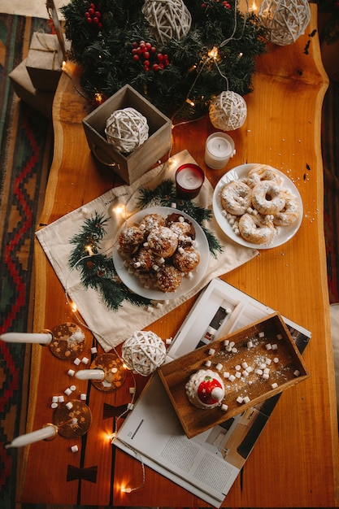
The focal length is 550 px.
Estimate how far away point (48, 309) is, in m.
1.18
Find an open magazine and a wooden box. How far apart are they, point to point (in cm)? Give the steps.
Open magazine: pixel (219, 441), depth: about 114.5 cm
Wooden box: pixel (223, 362), depth: about 114.5 cm
Offset across the image: about 16.5 cm
Depth offset = 114.5 - 114.5 = 0.0 cm
Distance = sqrt(offset across the image^2 + depth offset^2) = sqrt(16.5^2 + 0.0^2) = 16.5 cm
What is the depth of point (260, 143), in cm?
130.2
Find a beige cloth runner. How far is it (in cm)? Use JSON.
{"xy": [128, 311], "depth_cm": 118.7}
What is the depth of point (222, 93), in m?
1.22
